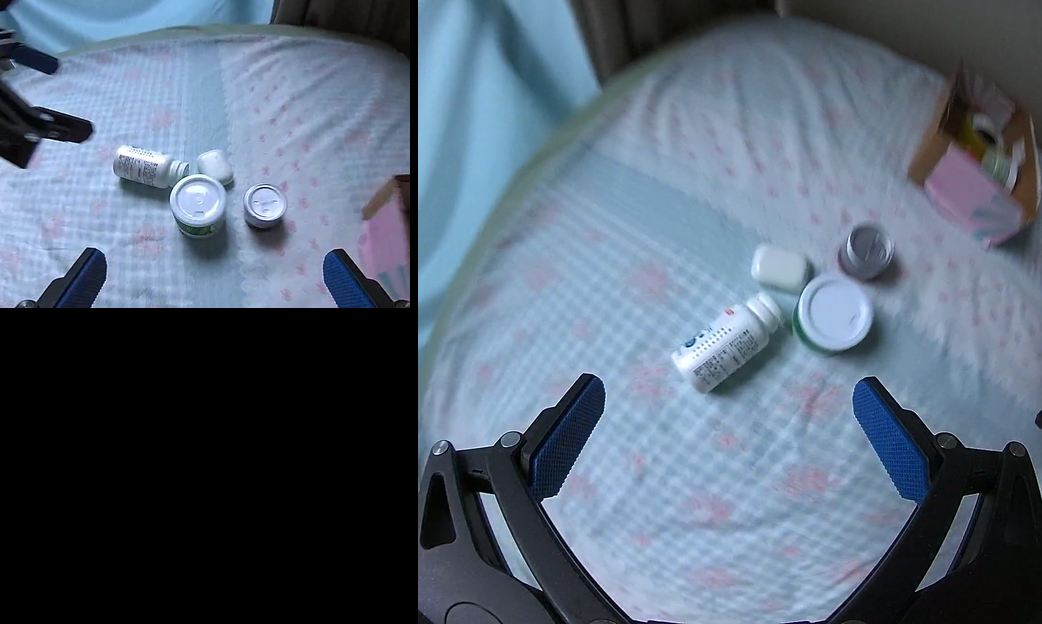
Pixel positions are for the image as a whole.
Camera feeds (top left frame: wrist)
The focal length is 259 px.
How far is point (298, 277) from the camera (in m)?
0.300
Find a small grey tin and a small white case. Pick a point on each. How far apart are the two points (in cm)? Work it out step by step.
Small grey tin: pixel (264, 206), depth ~ 31.4 cm
Small white case: pixel (215, 164), depth ~ 37.2 cm
Difference across the image ~ 8.1 cm
Depth difference = 37.2 - 31.4 = 5.8 cm
Straight-line distance = sqrt(difference across the image**2 + depth difference**2) = sqrt(8.1**2 + 5.8**2) = 10.0 cm
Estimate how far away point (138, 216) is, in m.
0.353
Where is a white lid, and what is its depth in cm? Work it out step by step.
Pixel: (198, 204)
Edge pixels: (170, 200), (225, 200)
Span in the image = 225 - 170 = 55 px
Physical span ~ 6.7 cm
Distance = focal length * physical span / span in the image = 259 * 6.7 / 55 = 31.6 cm
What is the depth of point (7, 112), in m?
0.106
